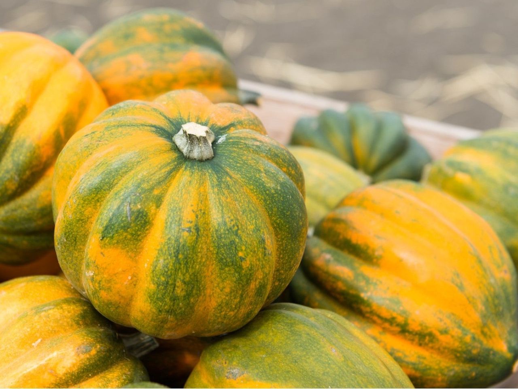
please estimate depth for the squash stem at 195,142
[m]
Approximately 0.412 metres.

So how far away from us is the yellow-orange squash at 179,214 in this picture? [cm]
Its depth is about 39.3 centimetres.

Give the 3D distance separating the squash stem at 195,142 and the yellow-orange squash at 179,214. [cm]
Straight line: 4.2 centimetres.

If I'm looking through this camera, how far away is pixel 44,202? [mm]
485 millimetres, roughly.

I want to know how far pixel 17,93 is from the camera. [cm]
47.6 centimetres from the camera.

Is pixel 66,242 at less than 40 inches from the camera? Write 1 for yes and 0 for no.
1

